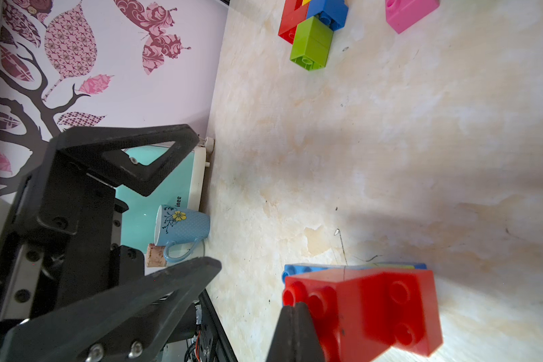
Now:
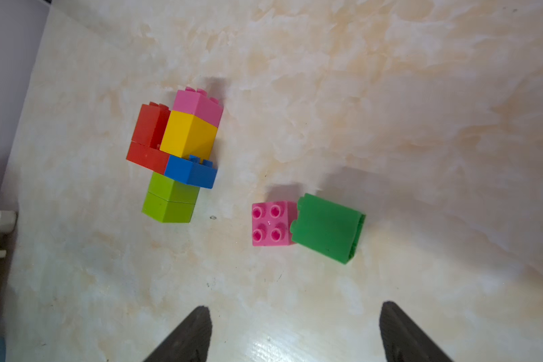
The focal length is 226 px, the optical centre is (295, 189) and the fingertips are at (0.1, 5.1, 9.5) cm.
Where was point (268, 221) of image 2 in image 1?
out of view
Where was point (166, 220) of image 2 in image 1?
[307, 59]
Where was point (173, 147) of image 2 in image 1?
out of view
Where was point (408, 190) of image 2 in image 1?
out of view
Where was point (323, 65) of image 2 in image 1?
out of view
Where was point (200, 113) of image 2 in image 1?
out of view
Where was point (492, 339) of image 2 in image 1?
out of view
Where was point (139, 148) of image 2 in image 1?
[286, 19]
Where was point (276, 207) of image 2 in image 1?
out of view
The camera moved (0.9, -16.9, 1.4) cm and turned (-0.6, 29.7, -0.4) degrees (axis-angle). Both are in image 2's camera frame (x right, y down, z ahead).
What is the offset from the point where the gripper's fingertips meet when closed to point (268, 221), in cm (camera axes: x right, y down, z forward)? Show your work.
In image 1: out of view, so can't triangulate
Depth ≈ 17.6 cm
Right of the camera ≈ -2.1 cm
Down from the camera ≈ 2.3 cm
From the fingertips = (right, down, depth) - fingertips = (-2.1, 2.3, 17.6) - (0.1, 5.1, 9.5) = (-2.2, -2.8, 8.1) cm
If I closed now, would that point be between the fingertips? no
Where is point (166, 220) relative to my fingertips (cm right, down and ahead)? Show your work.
In image 1: (307, 59)
Lens distortion: small
Without the rotation = (307, 59) rotated by (0.6, -29.7, 0.4) degrees = (182, 40)
Disparity in y = 40 - 220 = -180 px
Pixels from centre = 40 - 189 = -149 px
Depth = (focal length * move down - pixels from centre * move ahead) / disparity = (226 * (-16.9) - (-149) * 1.4) / (-180) = (-3819.4 - (-208.6)) / (-180) = -3610.8 / (-180) = 20.1 cm
Right of the camera ≈ -11.5 cm
Down from the camera ≈ 2.6 cm
From the fingertips = (right, down, depth) - fingertips = (-11.5, 2.6, 20.1) - (0.1, 5.1, 9.5) = (-11.6, -2.5, 10.6) cm
If I closed now, would that point be between the fingertips? no
